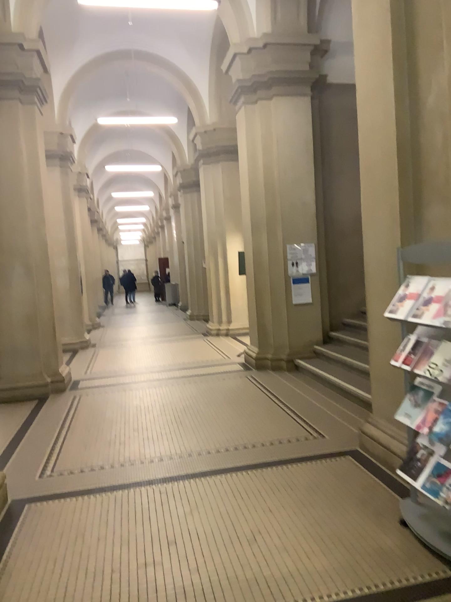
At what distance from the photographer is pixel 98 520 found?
312 centimetres

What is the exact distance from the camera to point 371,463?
3723mm

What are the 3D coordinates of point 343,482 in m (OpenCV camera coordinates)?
(0.82, 1.30, 3.44)

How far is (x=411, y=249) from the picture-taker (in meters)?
2.86

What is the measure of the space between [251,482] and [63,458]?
5.46ft

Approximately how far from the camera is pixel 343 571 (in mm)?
2465

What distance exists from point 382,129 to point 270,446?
2626 mm

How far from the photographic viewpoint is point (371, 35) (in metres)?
3.40

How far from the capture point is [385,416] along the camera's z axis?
382cm

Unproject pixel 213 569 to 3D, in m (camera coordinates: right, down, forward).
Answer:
(-0.06, 1.41, 2.56)

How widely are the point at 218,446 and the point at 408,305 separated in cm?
227

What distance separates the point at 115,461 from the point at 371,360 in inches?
87.6

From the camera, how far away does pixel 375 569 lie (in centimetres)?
247

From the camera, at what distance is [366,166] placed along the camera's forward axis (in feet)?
12.0

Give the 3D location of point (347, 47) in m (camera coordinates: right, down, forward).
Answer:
(0.96, -1.93, 3.88)

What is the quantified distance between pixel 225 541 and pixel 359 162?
274 centimetres

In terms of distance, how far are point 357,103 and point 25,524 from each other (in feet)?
11.7

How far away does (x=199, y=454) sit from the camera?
4.11m
